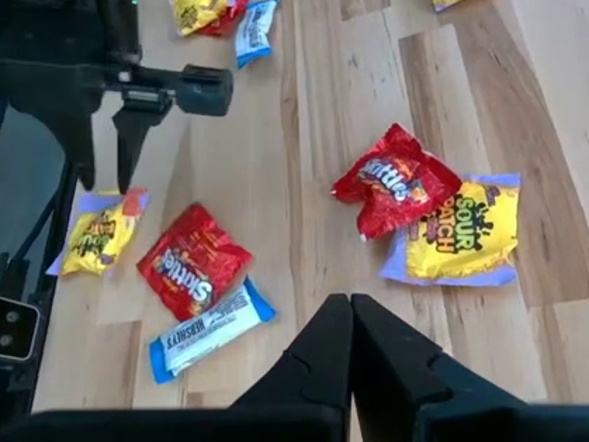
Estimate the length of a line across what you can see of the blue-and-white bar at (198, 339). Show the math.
True size ≈ 9.2 cm
Endpoints: (152, 371), (262, 296)
Size in the image = √((262 - 152)² + (371 - 296)²) = 133 px
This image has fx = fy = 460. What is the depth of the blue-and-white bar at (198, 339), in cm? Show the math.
Depth = focal length × true size / size in the image = 460 × 9.2 / 133 = 31.8 cm
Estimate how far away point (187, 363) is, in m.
0.307
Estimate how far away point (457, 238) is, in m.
0.275
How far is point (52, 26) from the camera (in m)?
0.262
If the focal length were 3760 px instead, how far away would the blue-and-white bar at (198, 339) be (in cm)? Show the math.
Depth = focal length × true size / size in the image = 3760 × 9.2 / 133 = 260.1 cm
